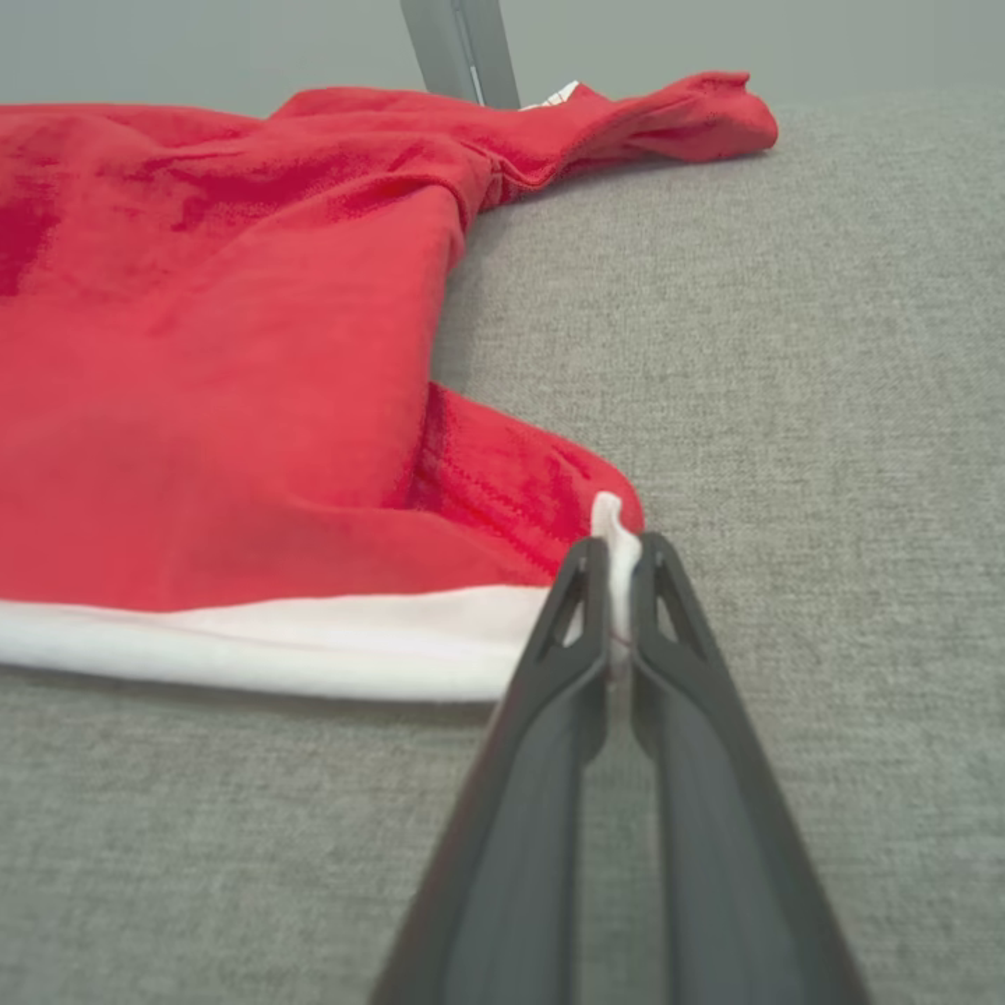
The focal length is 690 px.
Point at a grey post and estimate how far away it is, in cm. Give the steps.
Position in the image: (462, 49)
Opposite edges: (419, 63), (507, 44)
Apparent span = √((507 - 419)² + (63 - 44)²) = 90 px
True span ≈ 7.2 cm
Depth = focal length × true span / apparent span = 690 × 7.2 / 90 = 55.2 cm
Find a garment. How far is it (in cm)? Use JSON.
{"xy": [122, 420], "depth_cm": 14.5}
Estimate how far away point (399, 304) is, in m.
0.155
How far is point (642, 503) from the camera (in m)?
0.132
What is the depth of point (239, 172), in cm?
19.4
